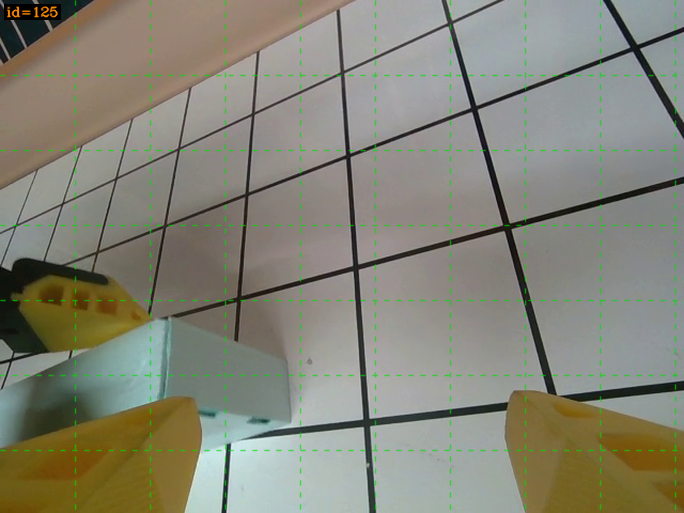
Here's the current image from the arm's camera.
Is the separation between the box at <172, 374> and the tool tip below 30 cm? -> Yes
